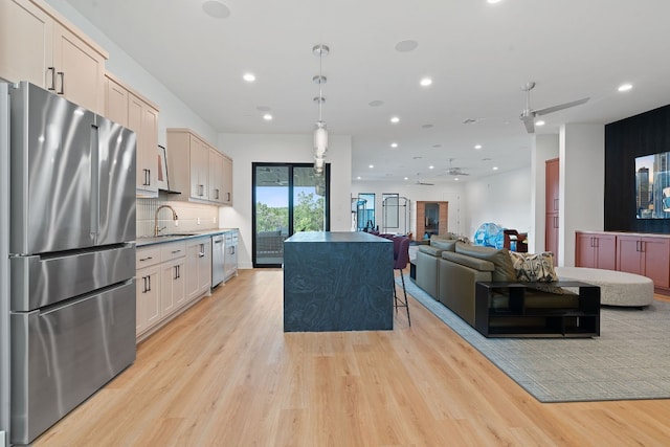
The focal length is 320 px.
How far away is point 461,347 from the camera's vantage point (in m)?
2.84

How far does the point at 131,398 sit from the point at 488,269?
3128mm

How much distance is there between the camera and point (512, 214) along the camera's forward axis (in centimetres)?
1195

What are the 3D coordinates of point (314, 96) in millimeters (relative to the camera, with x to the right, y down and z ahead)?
(-311, -1932, 4844)

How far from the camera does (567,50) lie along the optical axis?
138 inches

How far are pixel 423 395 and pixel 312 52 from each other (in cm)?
348

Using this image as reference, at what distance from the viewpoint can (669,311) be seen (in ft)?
12.9

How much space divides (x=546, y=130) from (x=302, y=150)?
17.4 feet

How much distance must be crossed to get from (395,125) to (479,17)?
3.43 m

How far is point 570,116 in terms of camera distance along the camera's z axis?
5.79m

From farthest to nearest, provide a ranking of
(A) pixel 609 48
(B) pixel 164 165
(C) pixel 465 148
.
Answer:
(C) pixel 465 148 > (B) pixel 164 165 > (A) pixel 609 48

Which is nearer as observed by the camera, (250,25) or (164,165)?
(250,25)

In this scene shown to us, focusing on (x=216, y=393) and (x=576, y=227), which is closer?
(x=216, y=393)

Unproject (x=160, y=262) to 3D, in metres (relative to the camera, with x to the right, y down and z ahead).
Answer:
(-1.74, 0.39, 3.17)

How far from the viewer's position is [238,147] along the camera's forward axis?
7117 mm

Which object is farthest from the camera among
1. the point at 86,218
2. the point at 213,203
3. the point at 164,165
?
the point at 213,203

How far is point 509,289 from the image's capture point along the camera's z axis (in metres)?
3.05

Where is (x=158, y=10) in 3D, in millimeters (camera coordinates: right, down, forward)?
(-1610, -1939, 2898)

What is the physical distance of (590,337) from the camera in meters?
3.04

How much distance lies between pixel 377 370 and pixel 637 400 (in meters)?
1.64

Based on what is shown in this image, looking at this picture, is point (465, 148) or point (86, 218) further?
point (465, 148)

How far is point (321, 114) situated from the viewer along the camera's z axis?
18.6ft

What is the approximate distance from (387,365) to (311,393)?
0.68 metres
